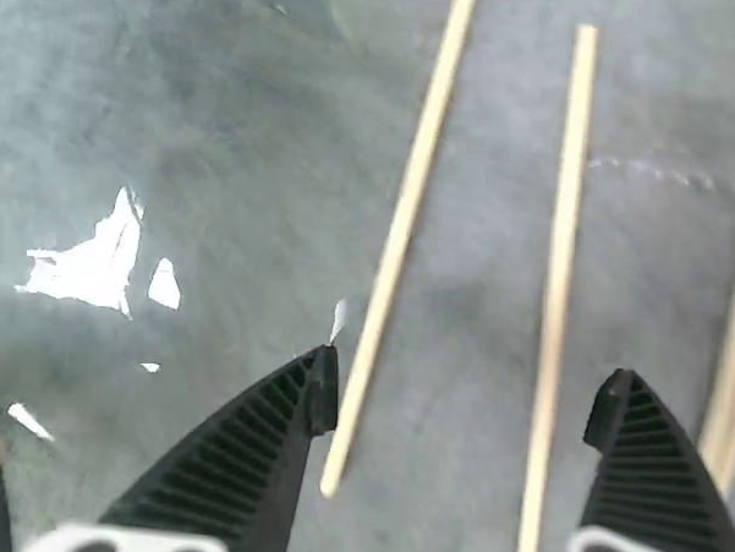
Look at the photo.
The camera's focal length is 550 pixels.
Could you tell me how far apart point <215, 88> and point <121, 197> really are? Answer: about 0.047 m
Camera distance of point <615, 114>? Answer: about 0.170 m
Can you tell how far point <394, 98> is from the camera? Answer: about 0.175 m
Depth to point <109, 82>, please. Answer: about 0.181 m
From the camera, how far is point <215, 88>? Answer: about 0.178 m
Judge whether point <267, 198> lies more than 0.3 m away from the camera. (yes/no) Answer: no
